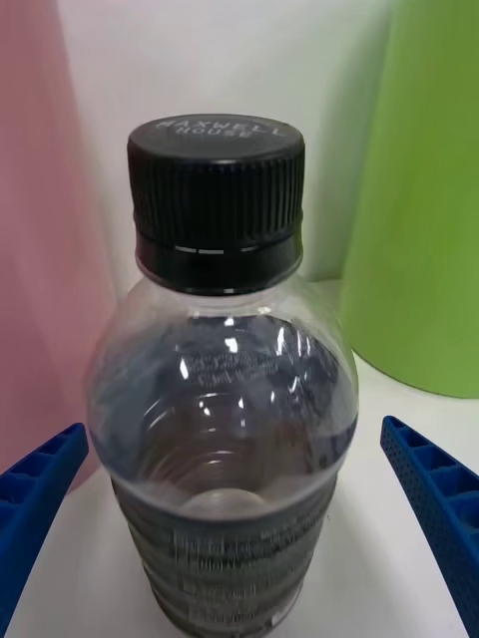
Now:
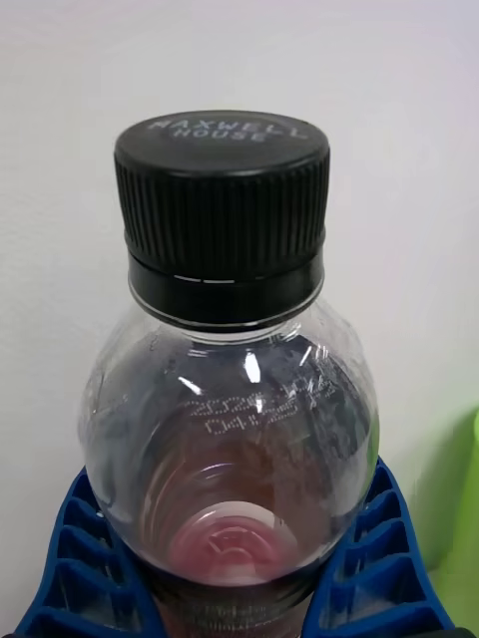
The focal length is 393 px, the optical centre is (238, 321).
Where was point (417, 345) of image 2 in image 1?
out of view
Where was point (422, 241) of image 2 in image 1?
out of view
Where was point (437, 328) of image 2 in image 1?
out of view
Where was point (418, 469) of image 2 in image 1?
[326, 66]
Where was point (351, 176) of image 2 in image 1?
out of view
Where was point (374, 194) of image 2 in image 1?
out of view
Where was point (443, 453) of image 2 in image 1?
[368, 48]
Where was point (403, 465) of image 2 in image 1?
[301, 43]
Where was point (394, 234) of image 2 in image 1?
out of view
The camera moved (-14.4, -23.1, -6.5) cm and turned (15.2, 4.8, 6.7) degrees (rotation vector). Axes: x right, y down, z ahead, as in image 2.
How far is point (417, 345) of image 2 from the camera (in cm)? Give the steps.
Same point in image 1: out of view, so can't triangulate
Depth ≈ 28.9 cm
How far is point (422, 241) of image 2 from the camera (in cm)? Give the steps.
Same point in image 1: out of view, so can't triangulate
Depth ≈ 25.4 cm
